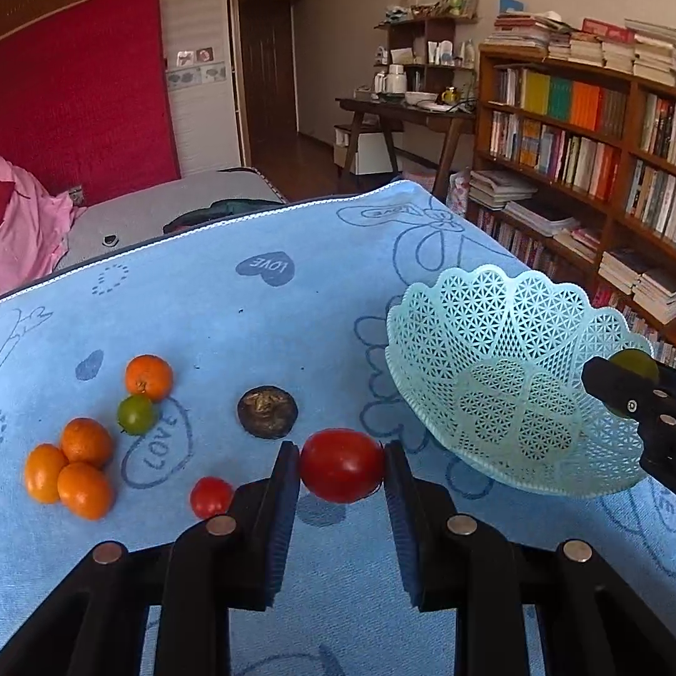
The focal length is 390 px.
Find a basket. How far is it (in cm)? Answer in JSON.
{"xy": [495, 341], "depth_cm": 31.0}
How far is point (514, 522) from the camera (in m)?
0.206
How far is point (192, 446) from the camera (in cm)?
25.4
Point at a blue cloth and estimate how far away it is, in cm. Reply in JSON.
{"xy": [233, 329], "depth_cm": 34.2}
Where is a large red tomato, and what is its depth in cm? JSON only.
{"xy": [341, 465], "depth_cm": 11.7}
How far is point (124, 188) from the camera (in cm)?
242.6
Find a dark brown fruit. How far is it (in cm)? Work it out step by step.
Position in the image: (267, 411)
Endpoints: (240, 399), (293, 425)
Span in the image = √((293 − 240)² + (425 − 399)²) = 59 px
True span ≈ 4.1 cm
Distance from the camera = focal length × true span / span in the image = 390 × 4.1 / 59 = 27.1 cm
